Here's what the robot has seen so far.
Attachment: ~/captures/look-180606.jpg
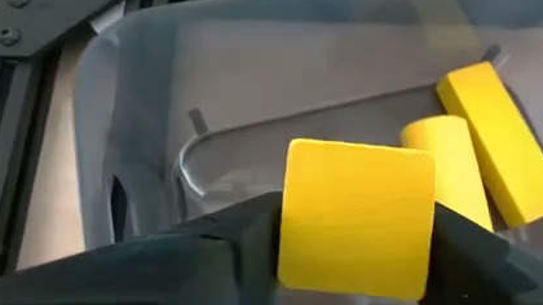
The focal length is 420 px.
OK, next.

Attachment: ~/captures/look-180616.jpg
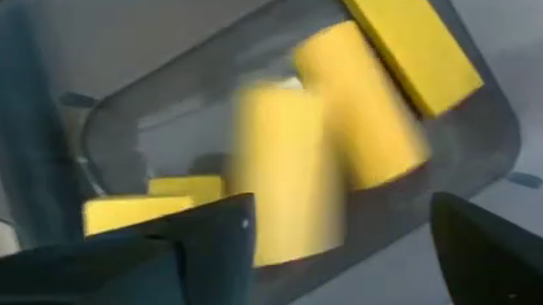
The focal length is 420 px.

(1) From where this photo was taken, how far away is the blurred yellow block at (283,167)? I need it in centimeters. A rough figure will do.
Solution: Depth: 15 cm.
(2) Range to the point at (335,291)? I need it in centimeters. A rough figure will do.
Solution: Looks like 19 cm.
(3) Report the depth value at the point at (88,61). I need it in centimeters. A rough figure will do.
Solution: It's 19 cm away.
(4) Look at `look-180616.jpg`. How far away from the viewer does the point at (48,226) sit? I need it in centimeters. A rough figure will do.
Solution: 19 cm or so.
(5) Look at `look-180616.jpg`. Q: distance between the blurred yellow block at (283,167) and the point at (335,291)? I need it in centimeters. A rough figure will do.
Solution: Straight line: 8 cm.
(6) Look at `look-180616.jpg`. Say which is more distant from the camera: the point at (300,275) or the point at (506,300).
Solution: Probably the point at (300,275).
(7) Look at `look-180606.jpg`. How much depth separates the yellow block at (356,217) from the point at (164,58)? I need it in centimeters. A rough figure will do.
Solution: Close to 13 cm.
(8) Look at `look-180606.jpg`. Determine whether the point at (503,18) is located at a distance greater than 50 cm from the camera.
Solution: no
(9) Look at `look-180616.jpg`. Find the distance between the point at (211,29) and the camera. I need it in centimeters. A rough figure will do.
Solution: 19 cm from the camera.
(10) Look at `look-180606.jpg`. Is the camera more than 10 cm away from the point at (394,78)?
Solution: yes
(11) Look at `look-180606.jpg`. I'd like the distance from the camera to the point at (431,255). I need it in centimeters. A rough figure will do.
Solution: About 8 cm from the camera.
